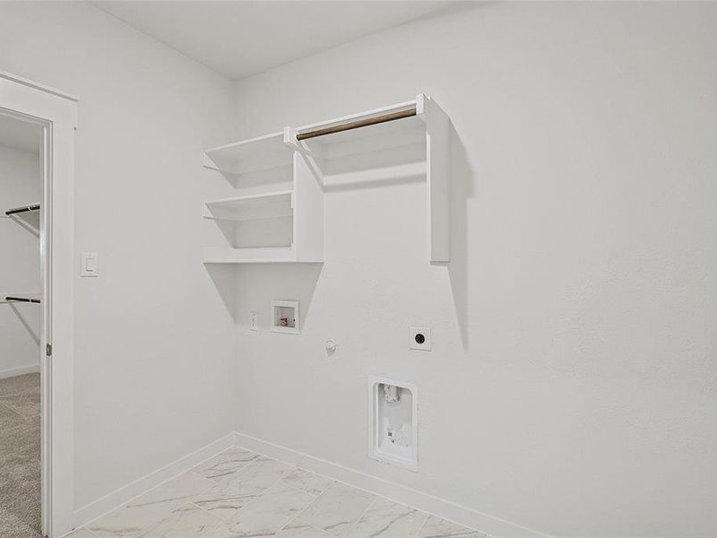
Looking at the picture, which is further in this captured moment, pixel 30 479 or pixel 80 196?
pixel 30 479

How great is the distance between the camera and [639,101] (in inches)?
62.4

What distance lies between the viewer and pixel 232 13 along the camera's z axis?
1984 mm

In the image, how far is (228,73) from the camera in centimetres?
259

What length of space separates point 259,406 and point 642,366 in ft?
6.77

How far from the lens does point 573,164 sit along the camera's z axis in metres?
1.70

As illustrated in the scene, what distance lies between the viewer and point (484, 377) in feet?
6.23

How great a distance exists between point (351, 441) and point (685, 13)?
2340 millimetres

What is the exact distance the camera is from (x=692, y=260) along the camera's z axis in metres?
1.49

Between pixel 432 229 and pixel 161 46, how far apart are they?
181 centimetres

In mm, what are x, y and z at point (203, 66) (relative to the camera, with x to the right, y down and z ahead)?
(-936, -1221, 2489)

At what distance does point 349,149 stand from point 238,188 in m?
0.89

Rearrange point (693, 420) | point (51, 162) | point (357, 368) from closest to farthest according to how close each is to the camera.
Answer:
1. point (693, 420)
2. point (51, 162)
3. point (357, 368)

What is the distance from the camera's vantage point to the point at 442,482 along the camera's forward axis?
200 cm

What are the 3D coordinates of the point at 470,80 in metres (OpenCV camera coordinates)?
(0.52, -0.87, 1.92)

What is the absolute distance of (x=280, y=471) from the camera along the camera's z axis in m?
2.40

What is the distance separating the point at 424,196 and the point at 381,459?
53.7 inches

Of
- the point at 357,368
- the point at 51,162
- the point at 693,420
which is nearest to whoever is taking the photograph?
the point at 693,420

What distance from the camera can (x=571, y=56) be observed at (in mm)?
1707

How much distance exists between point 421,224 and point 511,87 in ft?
2.34

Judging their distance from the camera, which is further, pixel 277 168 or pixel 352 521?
pixel 277 168

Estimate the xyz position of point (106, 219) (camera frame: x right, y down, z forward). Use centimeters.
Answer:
(-123, -24, 200)

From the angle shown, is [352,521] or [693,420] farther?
[352,521]
